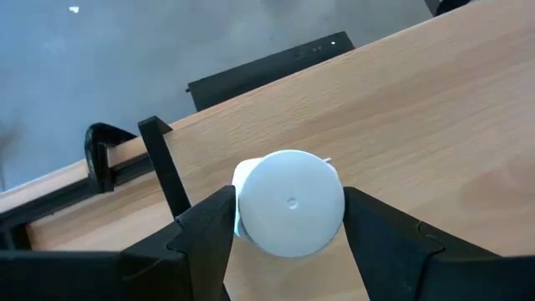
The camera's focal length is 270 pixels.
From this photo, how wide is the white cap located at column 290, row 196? 0.037 m.
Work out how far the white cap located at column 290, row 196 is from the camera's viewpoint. 0.095 m.
